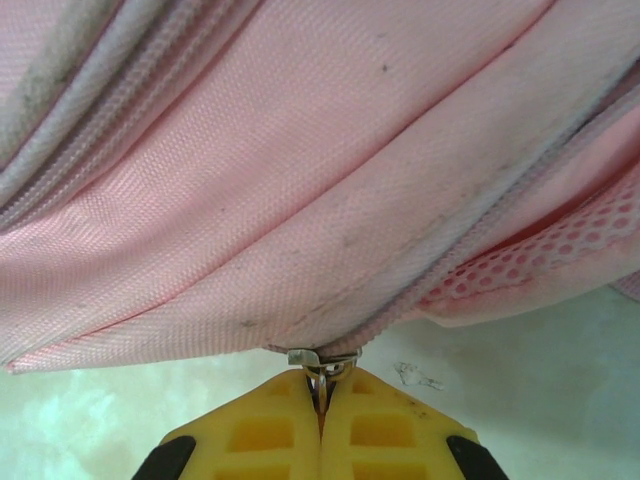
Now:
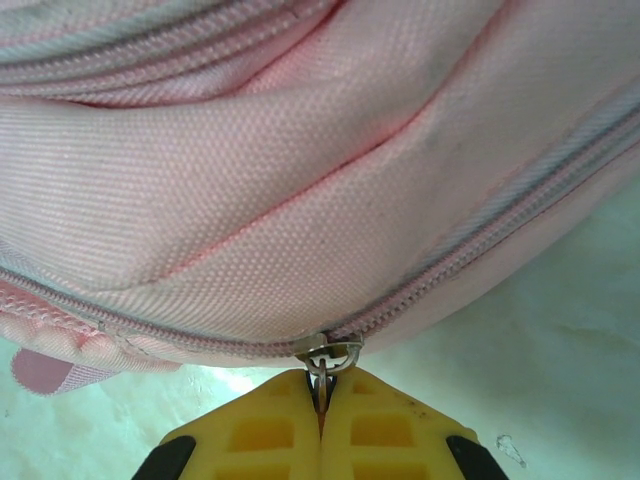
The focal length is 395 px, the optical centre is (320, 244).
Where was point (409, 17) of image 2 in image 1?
out of view
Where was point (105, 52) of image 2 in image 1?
out of view
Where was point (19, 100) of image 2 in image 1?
out of view
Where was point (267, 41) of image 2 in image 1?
out of view
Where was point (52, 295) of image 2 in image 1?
out of view
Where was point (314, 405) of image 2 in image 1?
on the gripper
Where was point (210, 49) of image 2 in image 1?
out of view
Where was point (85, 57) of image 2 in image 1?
out of view
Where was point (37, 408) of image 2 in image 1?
out of view
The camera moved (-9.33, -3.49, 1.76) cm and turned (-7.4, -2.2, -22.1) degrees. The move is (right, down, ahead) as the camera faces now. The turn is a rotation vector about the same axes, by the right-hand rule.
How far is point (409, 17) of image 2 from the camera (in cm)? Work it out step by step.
Same point in image 1: out of view, so can't triangulate
Estimated depth ≈ 6.6 cm
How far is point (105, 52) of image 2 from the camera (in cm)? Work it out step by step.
Same point in image 1: out of view, so can't triangulate
Estimated depth ≈ 6.6 cm
